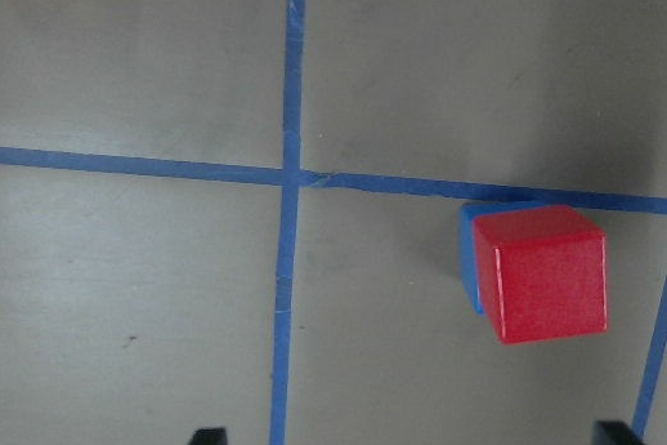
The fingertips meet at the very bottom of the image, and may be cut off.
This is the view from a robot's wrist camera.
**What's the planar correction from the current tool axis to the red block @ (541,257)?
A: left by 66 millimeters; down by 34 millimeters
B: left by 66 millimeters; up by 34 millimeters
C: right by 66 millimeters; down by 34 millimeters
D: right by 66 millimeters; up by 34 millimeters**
D

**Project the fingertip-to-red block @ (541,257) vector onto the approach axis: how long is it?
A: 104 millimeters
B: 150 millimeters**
A

